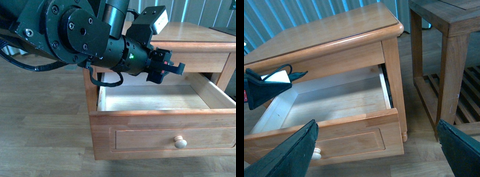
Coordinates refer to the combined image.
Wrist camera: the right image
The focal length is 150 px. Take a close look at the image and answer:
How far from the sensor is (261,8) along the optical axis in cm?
142.9

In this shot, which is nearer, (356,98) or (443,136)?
(443,136)

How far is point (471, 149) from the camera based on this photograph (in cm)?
7.2

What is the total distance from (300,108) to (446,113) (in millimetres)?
500

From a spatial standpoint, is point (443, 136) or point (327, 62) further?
point (327, 62)

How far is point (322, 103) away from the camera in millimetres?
504

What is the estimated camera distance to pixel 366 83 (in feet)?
1.726

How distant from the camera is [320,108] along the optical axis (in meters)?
0.485

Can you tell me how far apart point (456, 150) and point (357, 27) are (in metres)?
0.383

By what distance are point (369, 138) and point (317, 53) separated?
9.34 inches

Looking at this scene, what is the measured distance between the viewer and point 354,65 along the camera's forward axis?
1.299 ft

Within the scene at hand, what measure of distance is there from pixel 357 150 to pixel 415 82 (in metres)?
0.634

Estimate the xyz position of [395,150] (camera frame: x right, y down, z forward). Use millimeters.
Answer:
(76, 138, 331)

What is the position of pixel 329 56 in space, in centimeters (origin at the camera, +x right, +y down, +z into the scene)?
(-8.5, -8.7, 37.7)

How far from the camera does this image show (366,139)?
30.2 cm

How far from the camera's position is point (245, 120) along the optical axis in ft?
3.434

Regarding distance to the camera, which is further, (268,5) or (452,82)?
(268,5)

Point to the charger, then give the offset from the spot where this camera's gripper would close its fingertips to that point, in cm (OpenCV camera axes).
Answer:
(279, 76), offset (-16.6, -4.8, 17.8)
